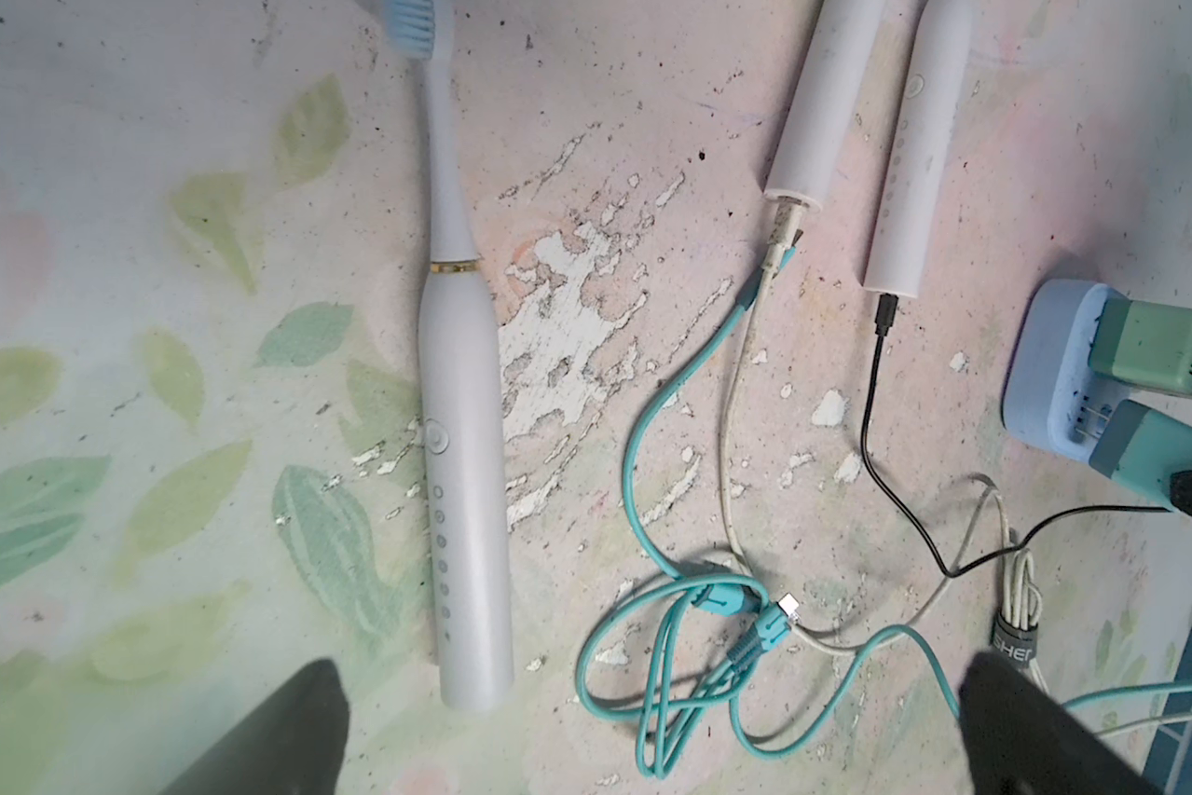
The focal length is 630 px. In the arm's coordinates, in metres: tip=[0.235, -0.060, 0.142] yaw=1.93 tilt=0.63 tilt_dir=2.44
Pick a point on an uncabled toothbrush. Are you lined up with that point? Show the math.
Uncabled toothbrush: at (464, 486)
Spot straight below the gripper: (452, 433)
Error right in the image ≈ 0.003 m
Error up in the image ≈ -0.016 m
Image right, in the arm's axes = (cos(yaw), sin(yaw)) = (cos(1.93), sin(1.93)) = (-0.352, 0.936)
Image up, in the arm's axes = (-sin(yaw), cos(yaw)) = (-0.936, -0.352)
Move = error right × image right + error up × image up = 0.003 × (-0.352, 0.936) + (-0.016) × (-0.936, -0.352) = (0.014, 0.008) m
New position = tip + move = (0.235, -0.060) + (0.014, 0.008) = (0.249, -0.052) m
Distance to move = √(0.014² + 0.008²) = 0.016 m
Lined up (within 0.02 m)? 0.016 < 0.02, so yes
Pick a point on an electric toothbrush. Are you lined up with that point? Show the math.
Electric toothbrush: at (831, 32)
Spot straight below the gripper: (452, 433)
Error right in the image ≈ 0.158 m
Error up in the image ≈ 0.125 m
Image right, in the arm's axes = (cos(yaw), sin(yaw)) = (cos(1.93), sin(1.93)) = (-0.352, 0.936)
Image up, in the arm's axes = (-sin(yaw), cos(yaw)) = (-0.936, -0.352)
Move = error right × image right + error up × image up = 0.158 × (-0.352, 0.936) + 0.125 × (-0.936, -0.352) = (-0.173, 0.104) m
New position = tip + move = (0.235, -0.060) + (-0.173, 0.104) = (0.062, 0.044) m
Distance to move = √((-0.173)² + 0.104²) = 0.202 m
Lined up (within 0.02 m)? 0.202 ≥ 0.02, so no
